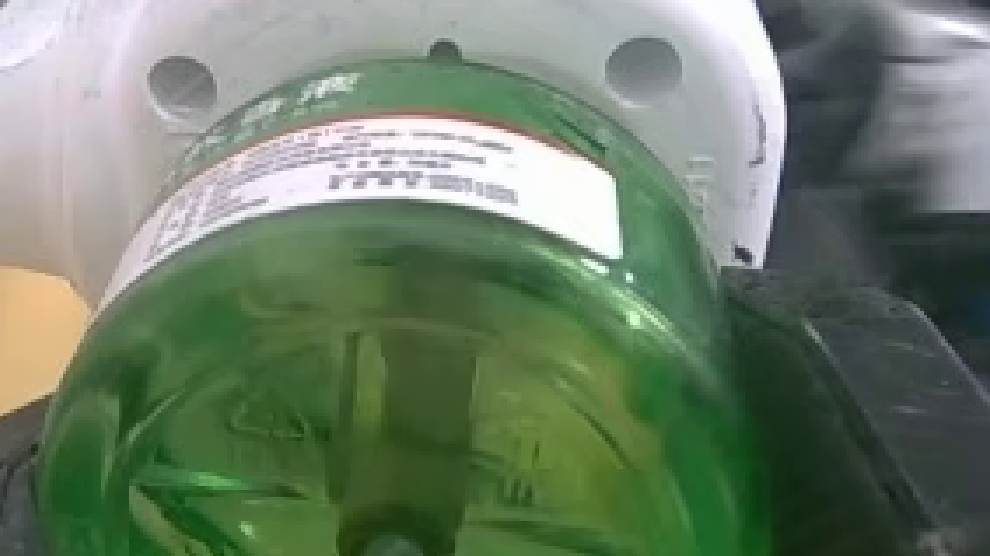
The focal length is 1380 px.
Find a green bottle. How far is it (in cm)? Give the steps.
Pixel: (404, 501)
Opposite edges: (48, 517), (728, 367)
Size in the image = sqrt((728 - 48)**2 + (517 - 367)**2) = 696 px
True size ~ 4.0 cm
Distance = focal length * true size / size in the image = 1380 * 4.0 / 696 = 7.9 cm
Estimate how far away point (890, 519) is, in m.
0.07
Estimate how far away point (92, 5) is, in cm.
11.7
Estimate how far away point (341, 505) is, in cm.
8.2
